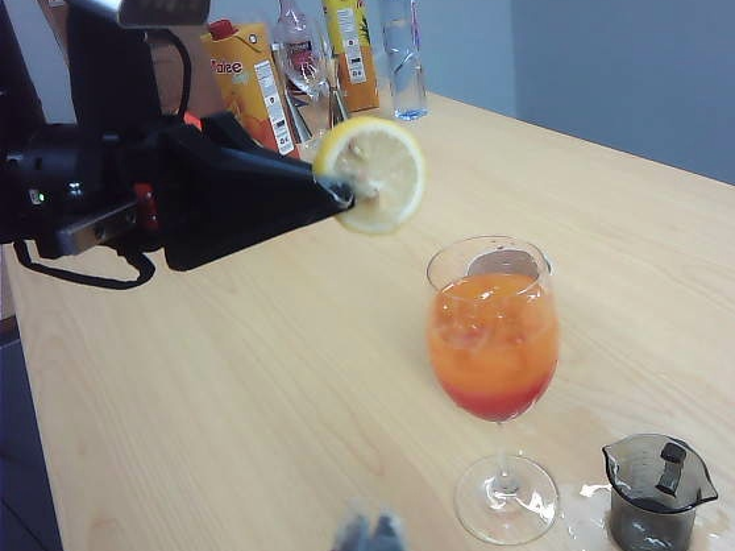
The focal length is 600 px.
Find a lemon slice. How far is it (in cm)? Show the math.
Pixel: (370, 154)
Edges: (346, 122), (400, 224)
Size in the image = sqrt((400 - 346)**2 + (224 - 122)**2) = 115 px
Actual size ~ 5.2 cm
Depth = focal length * actual size / size in the image = 600 * 5.2 / 115 = 27.1 cm
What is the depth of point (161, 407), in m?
0.56
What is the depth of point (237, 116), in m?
0.84
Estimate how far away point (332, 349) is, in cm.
59.4
